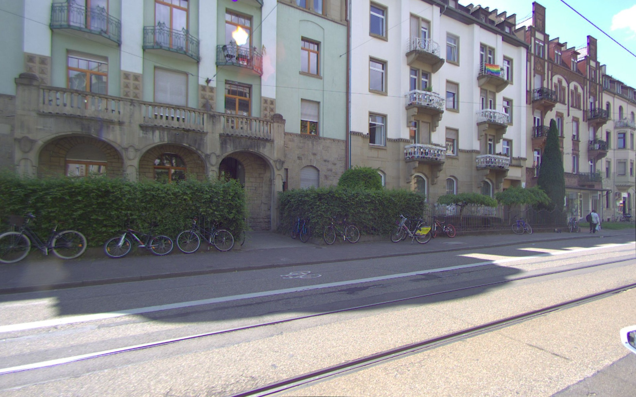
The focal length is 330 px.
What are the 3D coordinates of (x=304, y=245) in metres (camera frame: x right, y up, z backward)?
(-0.54, -1.47, -11.21)

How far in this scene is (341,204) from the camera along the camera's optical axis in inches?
502

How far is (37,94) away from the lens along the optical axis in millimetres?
11187

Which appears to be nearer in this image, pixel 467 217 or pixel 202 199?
pixel 202 199

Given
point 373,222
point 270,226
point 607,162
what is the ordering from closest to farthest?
point 373,222 → point 270,226 → point 607,162

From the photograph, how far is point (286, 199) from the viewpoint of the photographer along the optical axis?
1465cm

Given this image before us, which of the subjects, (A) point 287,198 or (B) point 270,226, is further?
(B) point 270,226

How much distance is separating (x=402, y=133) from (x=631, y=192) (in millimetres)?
42421

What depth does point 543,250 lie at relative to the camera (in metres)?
11.1

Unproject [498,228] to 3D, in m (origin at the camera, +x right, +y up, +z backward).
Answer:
(9.83, -1.49, -18.04)

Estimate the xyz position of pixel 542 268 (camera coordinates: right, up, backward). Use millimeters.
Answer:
(5395, -1574, -7940)

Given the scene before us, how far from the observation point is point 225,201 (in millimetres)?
10380

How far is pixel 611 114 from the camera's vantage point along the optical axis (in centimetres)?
4035

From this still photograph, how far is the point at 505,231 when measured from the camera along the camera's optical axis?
17927 mm

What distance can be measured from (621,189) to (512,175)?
25.1 m

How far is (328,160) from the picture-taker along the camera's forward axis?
1952 centimetres

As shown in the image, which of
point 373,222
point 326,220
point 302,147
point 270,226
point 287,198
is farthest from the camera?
point 302,147

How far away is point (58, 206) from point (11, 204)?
0.89 m

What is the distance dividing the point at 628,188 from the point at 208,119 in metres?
54.3

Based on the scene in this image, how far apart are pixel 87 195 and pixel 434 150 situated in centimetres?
1972

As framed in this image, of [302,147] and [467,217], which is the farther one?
[467,217]

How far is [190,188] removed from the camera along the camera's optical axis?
9943 millimetres

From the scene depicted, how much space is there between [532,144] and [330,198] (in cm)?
2717
